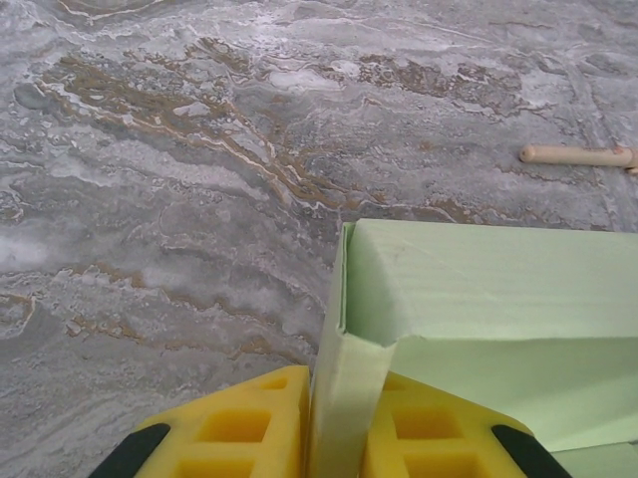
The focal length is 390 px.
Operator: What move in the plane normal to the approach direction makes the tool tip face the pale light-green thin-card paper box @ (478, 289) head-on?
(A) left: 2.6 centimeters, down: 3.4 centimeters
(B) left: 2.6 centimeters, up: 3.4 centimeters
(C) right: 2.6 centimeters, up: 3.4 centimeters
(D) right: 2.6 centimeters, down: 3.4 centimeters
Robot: C
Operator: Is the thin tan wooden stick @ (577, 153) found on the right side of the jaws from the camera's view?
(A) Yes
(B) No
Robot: A
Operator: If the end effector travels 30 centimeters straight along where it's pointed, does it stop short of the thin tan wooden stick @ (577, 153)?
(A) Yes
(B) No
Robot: B
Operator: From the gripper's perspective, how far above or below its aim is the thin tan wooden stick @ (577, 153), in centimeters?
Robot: up: 1.7 centimeters
